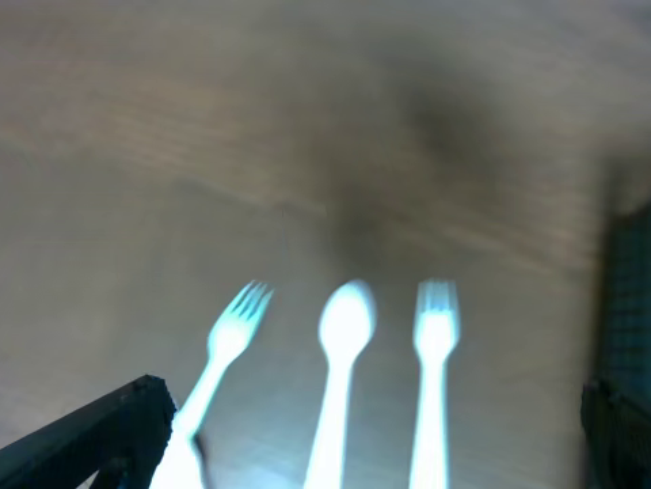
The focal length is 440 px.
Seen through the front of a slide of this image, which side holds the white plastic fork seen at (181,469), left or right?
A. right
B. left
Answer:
B
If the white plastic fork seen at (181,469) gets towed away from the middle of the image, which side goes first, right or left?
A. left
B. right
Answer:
A
